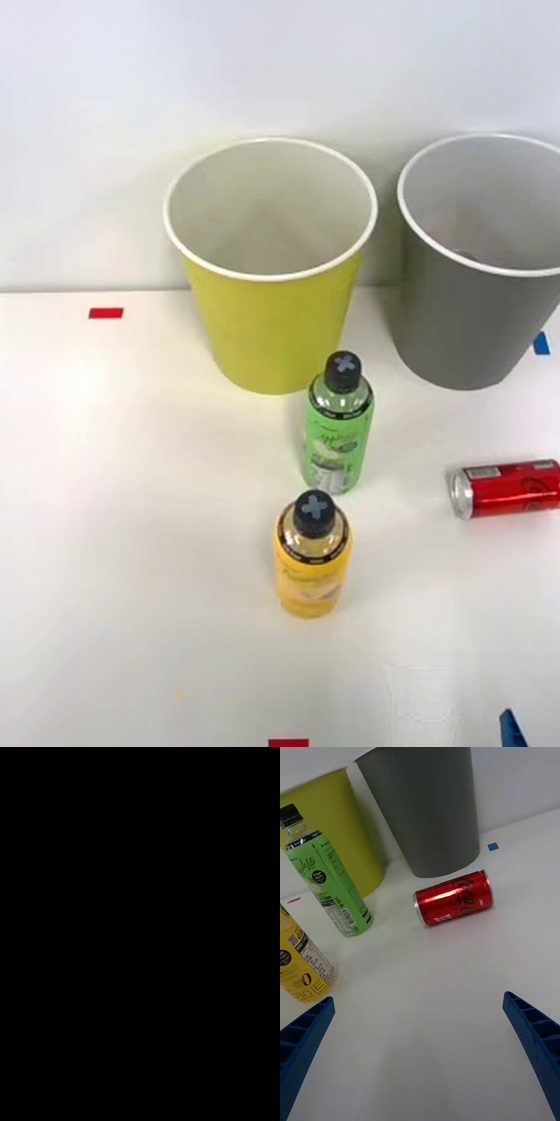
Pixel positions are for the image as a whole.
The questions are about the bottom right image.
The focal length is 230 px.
Which lies at the greater depth: the red can near (x=453, y=898) or the point at (x=476, y=1076)? red can near (x=453, y=898)
How far off is the point at (x=321, y=903) from whoever took this picture in cm? Digits only. 35.7
From the camera's point of view, is the point at (x=420, y=1064) more than 50 cm away? No
What's the spatial distance between the red can near (x=453, y=898) and the point at (x=385, y=978) in cm? Digits only. 13.8
Compute the norm of the vector from the point at (x=420, y=1064) to the point at (x=486, y=1082). (in cm) Digits only. 5.5
Which one is farther, camera-wise: the point at (x=486, y=1082) or the point at (x=385, y=978)? point at (x=385, y=978)
